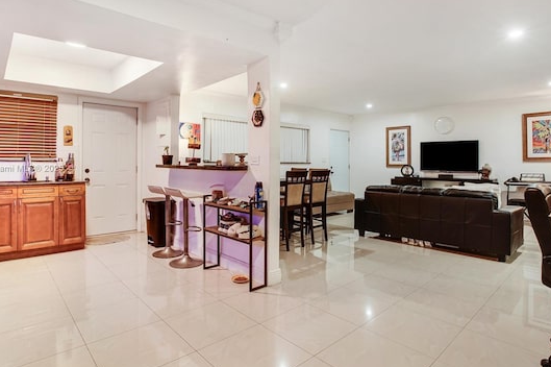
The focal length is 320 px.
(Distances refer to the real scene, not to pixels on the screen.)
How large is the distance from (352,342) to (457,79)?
184 inches

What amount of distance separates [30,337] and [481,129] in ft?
26.5

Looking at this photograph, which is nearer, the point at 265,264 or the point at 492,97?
the point at 265,264

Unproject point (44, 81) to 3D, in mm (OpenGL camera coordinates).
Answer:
(-3084, 1353, -4033)

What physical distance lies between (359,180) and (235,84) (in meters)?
4.95

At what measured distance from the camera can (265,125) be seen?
3.00 m

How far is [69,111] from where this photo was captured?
452 cm

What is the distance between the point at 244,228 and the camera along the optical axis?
10.1ft

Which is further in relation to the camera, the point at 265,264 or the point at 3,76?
the point at 3,76

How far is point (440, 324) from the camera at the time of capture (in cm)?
238

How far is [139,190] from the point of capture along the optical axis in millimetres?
5326

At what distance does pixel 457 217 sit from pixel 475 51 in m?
2.01

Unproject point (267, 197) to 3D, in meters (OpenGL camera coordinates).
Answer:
(-0.08, -0.13, -3.01)

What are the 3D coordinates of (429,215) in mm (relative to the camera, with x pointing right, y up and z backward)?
(2034, -414, -4295)

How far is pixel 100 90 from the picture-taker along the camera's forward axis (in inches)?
175

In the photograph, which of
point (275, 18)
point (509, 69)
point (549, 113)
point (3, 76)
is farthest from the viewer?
point (549, 113)

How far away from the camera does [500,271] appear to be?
3.54 metres

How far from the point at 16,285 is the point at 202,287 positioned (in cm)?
181

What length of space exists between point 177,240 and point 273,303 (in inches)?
88.9

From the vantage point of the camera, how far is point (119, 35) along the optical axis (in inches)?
96.0

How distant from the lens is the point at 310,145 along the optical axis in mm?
7758

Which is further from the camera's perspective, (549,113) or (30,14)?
(549,113)

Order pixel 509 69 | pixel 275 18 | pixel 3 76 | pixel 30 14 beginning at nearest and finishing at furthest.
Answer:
pixel 30 14 < pixel 275 18 < pixel 3 76 < pixel 509 69
